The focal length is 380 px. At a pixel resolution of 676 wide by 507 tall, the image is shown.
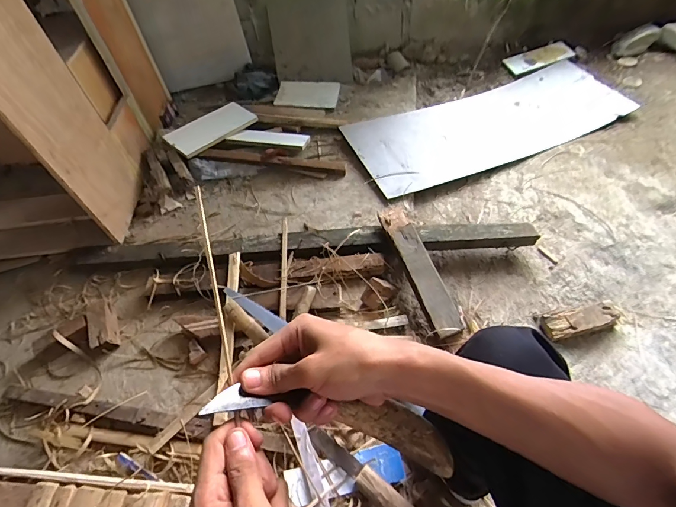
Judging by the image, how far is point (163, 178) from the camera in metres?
1.136

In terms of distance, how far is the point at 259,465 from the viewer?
0.851ft

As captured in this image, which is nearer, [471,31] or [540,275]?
[540,275]

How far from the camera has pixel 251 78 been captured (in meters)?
1.423

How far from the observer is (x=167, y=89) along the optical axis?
1442 millimetres

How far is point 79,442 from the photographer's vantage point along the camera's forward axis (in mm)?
760

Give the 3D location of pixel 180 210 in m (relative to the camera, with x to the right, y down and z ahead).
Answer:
(-0.482, -0.132, 1.150)

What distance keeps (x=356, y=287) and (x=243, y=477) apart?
2.309 feet

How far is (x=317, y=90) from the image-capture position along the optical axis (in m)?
1.438

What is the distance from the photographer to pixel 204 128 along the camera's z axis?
1236 mm

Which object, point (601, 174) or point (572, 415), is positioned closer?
point (572, 415)

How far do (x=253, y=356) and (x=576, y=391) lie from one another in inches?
9.85

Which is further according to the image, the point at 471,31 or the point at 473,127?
the point at 471,31

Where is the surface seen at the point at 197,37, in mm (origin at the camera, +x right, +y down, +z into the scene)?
(-516, -794, 1376)

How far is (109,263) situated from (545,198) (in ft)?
4.147

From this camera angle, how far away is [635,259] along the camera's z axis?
985mm

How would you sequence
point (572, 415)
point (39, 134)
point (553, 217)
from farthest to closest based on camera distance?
point (553, 217), point (39, 134), point (572, 415)

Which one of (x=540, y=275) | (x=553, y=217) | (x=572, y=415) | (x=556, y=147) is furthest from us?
(x=556, y=147)

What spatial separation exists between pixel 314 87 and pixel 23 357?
1243 mm

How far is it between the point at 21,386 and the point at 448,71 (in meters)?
1.705

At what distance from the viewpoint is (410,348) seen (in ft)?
0.911

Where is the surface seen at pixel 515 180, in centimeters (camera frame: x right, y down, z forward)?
(56.2, -22.9, 118.5)

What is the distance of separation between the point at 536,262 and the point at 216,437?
3.172 ft
